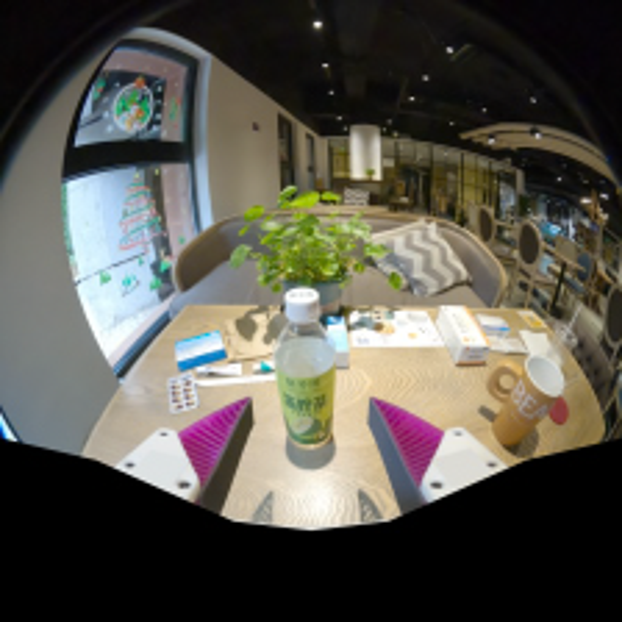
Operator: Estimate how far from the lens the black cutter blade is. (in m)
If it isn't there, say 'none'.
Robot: none
